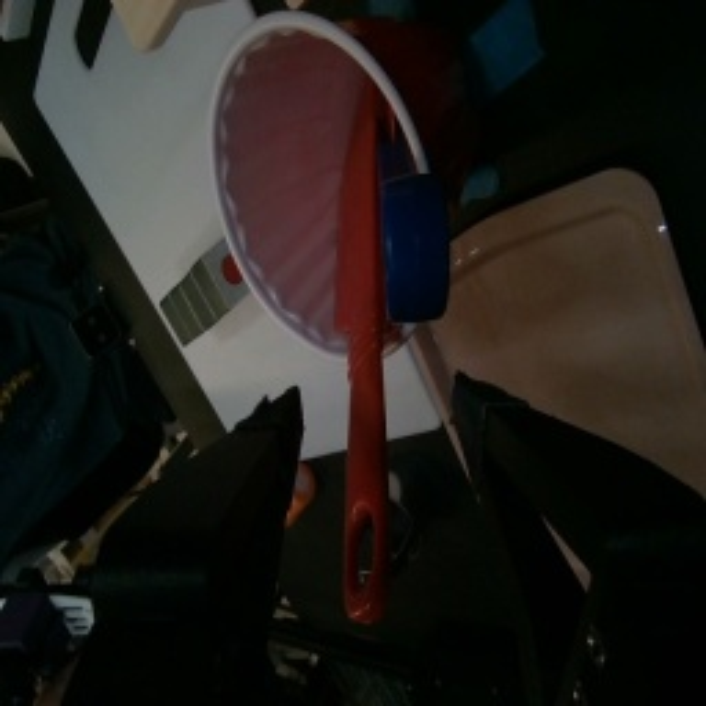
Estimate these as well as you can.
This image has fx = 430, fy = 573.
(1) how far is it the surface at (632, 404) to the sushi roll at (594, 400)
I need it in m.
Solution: sushi roll not visible
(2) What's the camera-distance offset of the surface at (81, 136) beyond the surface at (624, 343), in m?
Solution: 0.181
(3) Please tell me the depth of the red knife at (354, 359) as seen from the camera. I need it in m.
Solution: 0.159
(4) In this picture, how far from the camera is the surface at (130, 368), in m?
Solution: 0.720
